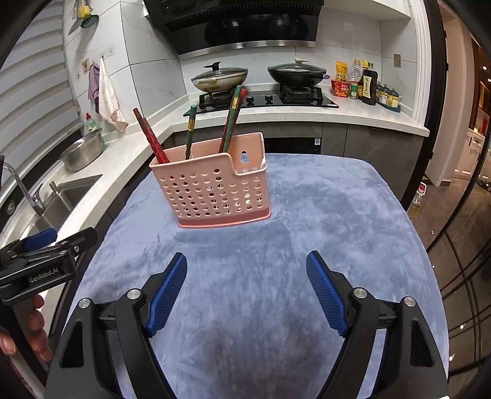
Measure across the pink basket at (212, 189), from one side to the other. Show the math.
Real size ≈ 15.7 cm
Edge pixels: (204, 141), (218, 226)
Apparent size = √((218 − 204)² + (226 − 141)²) = 86 px
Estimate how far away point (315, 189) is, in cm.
38.5
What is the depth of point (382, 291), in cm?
20.4
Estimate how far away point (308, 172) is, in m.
0.44
